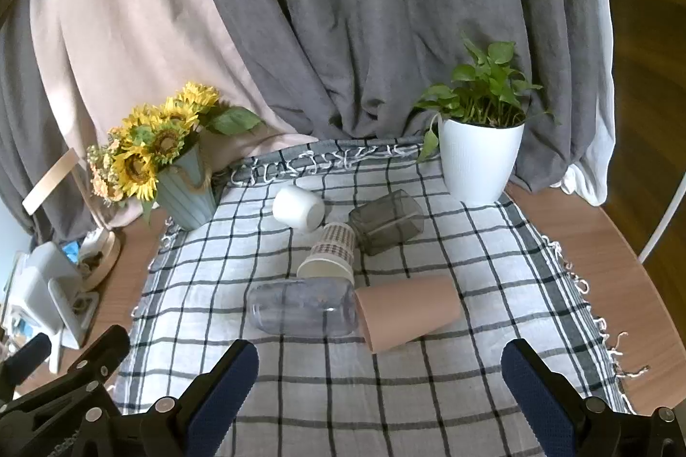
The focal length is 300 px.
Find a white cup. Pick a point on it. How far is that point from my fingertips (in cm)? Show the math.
Where the fingertips would meet: pixel (381, 338), depth ~ 12.9 cm
White cup: pixel (298, 207), depth ~ 44.1 cm
Ahead = object depth - fingertip depth = 44.1 - 12.9 = 31.2 cm
Right of the fingertips ~ -12.5 cm
Down from the fingertips ~ -11.1 cm
Straight-line distance = sqrt(ahead**2 + right**2 + down**2) = sqrt(31.2**2 + (-12.5)**2 + (-11.1)**2) = 35.4 cm
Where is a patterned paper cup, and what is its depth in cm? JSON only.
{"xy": [329, 248], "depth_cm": 36.2}
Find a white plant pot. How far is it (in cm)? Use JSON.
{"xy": [481, 162], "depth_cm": 41.6}
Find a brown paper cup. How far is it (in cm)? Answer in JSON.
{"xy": [409, 308], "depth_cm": 30.1}
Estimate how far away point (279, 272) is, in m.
0.427
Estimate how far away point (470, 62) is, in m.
0.440
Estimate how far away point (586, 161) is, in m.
0.464
